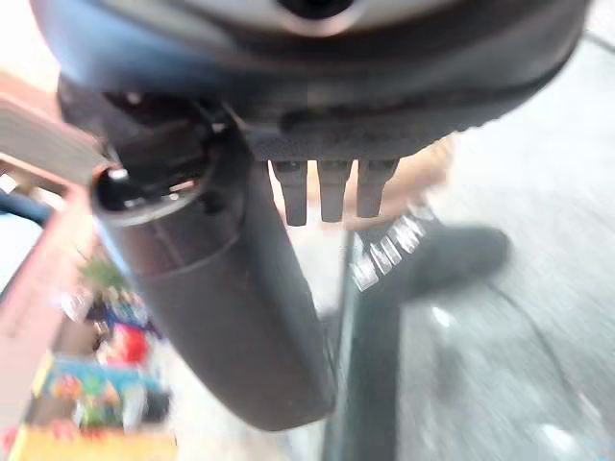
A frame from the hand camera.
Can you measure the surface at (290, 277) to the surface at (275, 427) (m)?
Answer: Approximately 0.067 m.
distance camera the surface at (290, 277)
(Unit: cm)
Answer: I'd say 8.0 cm.
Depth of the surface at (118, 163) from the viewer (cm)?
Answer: About 5.9 cm.
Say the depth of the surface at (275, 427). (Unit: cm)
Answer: 10.9 cm from the camera.
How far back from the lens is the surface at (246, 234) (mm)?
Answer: 64 mm from the camera.
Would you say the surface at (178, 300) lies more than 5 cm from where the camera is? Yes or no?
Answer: yes
